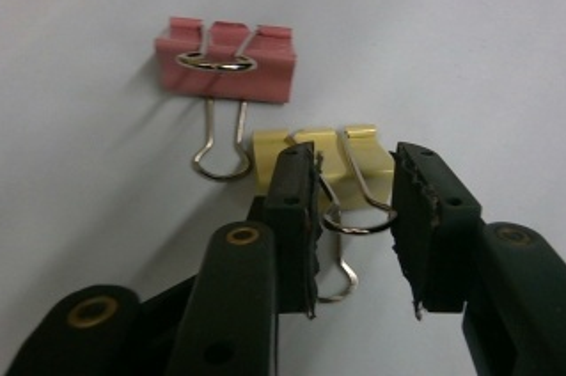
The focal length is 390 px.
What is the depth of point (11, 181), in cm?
11.5
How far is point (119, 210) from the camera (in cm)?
11.8
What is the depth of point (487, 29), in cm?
15.8
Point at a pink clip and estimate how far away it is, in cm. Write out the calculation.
Position in the image: (231, 62)
Opposite edges: (157, 53), (293, 66)
Apparent span = sqrt((293 - 157)^2 + (66 - 53)^2) = 137 px
Physical span: about 4.0 cm
Distance = focal length * physical span / apparent span = 390 * 4.0 / 137 = 11.4 cm
